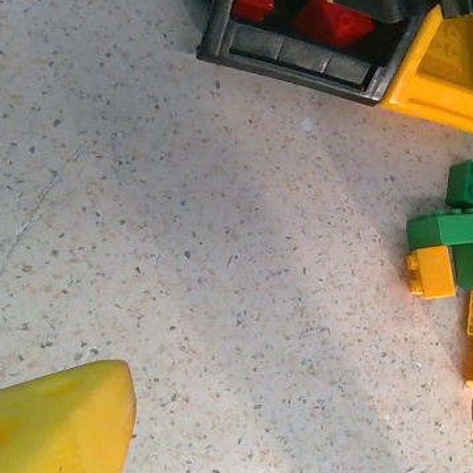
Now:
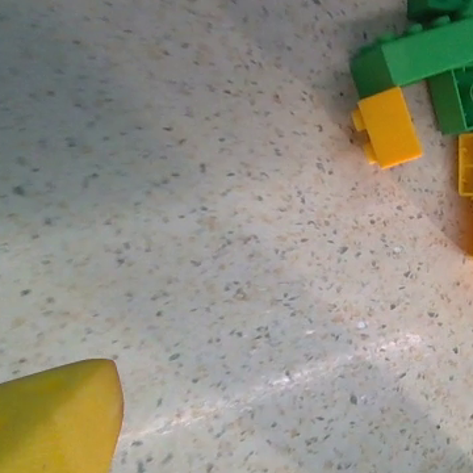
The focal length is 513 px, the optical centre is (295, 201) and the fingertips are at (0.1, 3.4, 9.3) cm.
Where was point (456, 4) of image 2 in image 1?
out of view
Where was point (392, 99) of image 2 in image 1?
[439, 252]
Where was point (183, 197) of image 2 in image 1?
[288, 287]
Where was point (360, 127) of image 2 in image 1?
[414, 267]
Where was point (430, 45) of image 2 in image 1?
[465, 223]
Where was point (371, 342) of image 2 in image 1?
[392, 433]
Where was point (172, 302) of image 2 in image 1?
[265, 363]
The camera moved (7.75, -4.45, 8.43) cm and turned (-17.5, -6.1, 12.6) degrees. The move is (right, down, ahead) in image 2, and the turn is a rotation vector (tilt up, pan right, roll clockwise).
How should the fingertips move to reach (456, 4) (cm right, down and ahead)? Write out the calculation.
Match in image 1: out of view, so can't triangulate
Depth by eye ≈ 24.8 cm
Right of the camera = (x − centre x) × depth ÷ focal length = (456 − 295) × 24.8 ÷ 513 = 7.8 cm
Down from the camera = (y − centre y) × depth ÷ focal length = (4 − 201) × 24.8 ÷ 513 = -9.5 cm
From the fingertips = (right, down, depth) − fingertips = (7.8, -9.5, 24.8) − (0.1, 3.4, 9.3) = (7.7, -12.9, 15.5) cm
Between the fingers? no
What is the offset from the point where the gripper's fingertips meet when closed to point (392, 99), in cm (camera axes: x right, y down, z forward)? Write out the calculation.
Match in image 1: (439, 252)
Lens distortion: small
Corrected for the turn = (439, 252) rotated by (17.5, 6.1, -12.6) degrees = (495, 52)
Shift in x = 495 − 392 = 103 px
Pixels from centre = 495 − 295 = 200 px
Depth = (focal length × move right − pixels from centre × move ahead) ÷ shift = (513 × 7.75 − 200 × 8.43) ÷ 103 = (3975.75 − 1686) ÷ 103 = 2289.75 ÷ 103 = 22.2 cm
Right of the camera = (x − centre x) × depth ÷ focal length = (392 − 295) × 22.2 ÷ 513 = 4.2 cm
Down from the camera = (y − centre y) × depth ÷ focal length = (99 − 201) × 22.2 ÷ 513 = -4.4 cm
From the fingertips = (right, down, depth) − fingertips = (4.2, -4.4, 22.2) − (0.1, 3.4, 9.3) = (4.1, -7.8, 12.9) cm
Between the fingers? no
